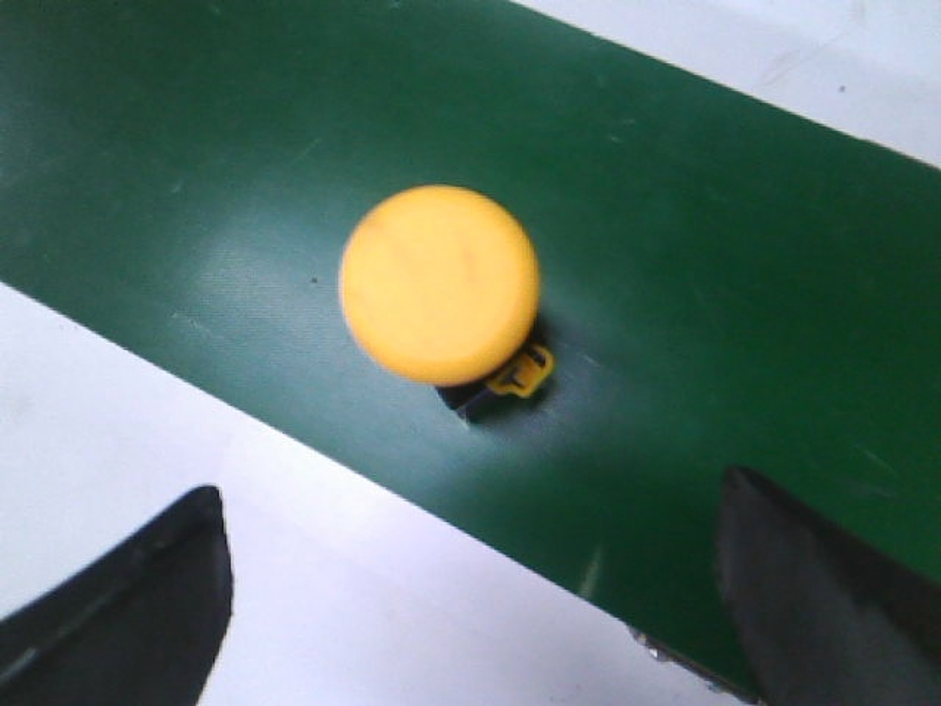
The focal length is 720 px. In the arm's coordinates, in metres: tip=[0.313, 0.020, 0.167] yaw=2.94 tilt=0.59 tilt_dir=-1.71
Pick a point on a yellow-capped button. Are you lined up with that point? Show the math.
Yellow-capped button: pixel (438, 271)
Where the gripper would land: (495, 521)
Gap right in the image ≈ -0.007 m
Gap up in the image ≈ 0.046 m
Image right, in the arm's axes = (cos(yaw), sin(yaw)) = (cos(2.94), sin(2.94)) = (-0.980, 0.200)
Image up, in the arm's axes = (-sin(yaw), cos(yaw)) = (-0.200, -0.980)
Move = gap right × image right + gap up × image up = -0.007 × (-0.980, 0.200) + 0.046 × (-0.200, -0.980) = (-0.002, -0.046) m
Goal = tip + move = (0.313, 0.020) + (-0.002, -0.046) = (0.311, -0.026) m
Distance to move = √((-0.002)² + (-0.046)²) = 0.046 m
Lined up (within 0.02 m)? 0.046 ≥ 0.02, so no
